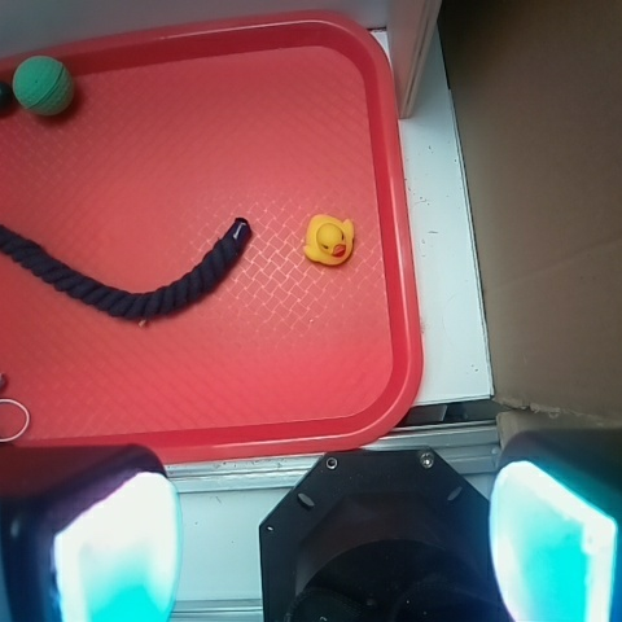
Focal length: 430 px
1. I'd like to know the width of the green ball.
4.4cm.
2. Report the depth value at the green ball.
30.5cm.
